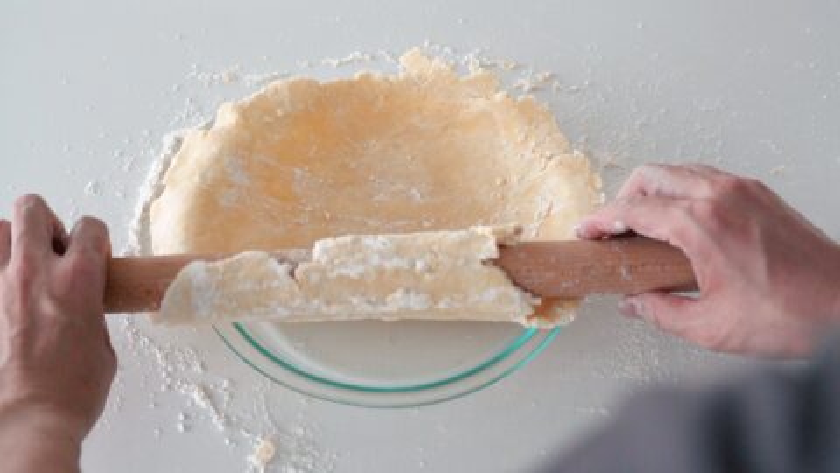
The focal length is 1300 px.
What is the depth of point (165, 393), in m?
0.849
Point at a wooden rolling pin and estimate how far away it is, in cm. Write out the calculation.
Pixel: (520, 263)
Edge pixels: (111, 279), (688, 263)
Size in pixels = √((688 - 111)² + (279 - 263)²) = 577 px
True size ≈ 35.2 cm
Depth = focal length × true size / size in pixels = 1300 × 35.2 / 577 = 79.3 cm
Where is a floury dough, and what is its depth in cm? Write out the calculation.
Pixel: (375, 188)
Edge pixels: (151, 226), (595, 177)
Size in pixels = √((595 - 151)² + (226 - 177)²) = 447 px
True size ≈ 30.3 cm
Depth = focal length × true size / size in pixels = 1300 × 30.3 / 447 = 88.1 cm
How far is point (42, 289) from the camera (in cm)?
74.1
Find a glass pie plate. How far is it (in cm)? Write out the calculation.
Pixel: (387, 356)
Edge pixels: (219, 335), (534, 356)
Size in pixels = √((534 - 219)² + (356 - 335)²) = 316 px
True size ≈ 20.1 cm
Depth = focal length × true size / size in pixels = 1300 × 20.1 / 316 = 82.7 cm
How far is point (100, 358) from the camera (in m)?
0.746
